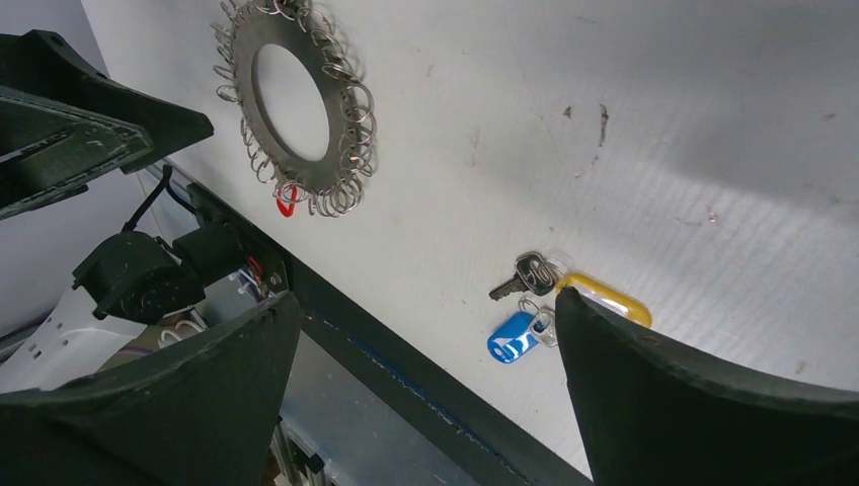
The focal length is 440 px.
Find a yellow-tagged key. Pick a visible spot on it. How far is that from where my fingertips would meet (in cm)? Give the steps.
Where the fingertips would meet: pixel (422, 291), depth ≈ 14.9 cm
Yellow-tagged key: pixel (616, 298), depth ≈ 21.3 cm
Ahead = object depth − fingertip depth = 21.3 − 14.9 = 6.4 cm
Right of the fingertips ≈ 9.6 cm
Down from the fingertips ≈ 1.1 cm
Straight-line distance = √(ahead² + right² + down²) = √(6.4² + 9.6² + 1.1²) = 11.6 cm
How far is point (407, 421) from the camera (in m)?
0.448
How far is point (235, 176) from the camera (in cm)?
44.2
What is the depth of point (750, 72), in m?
0.141
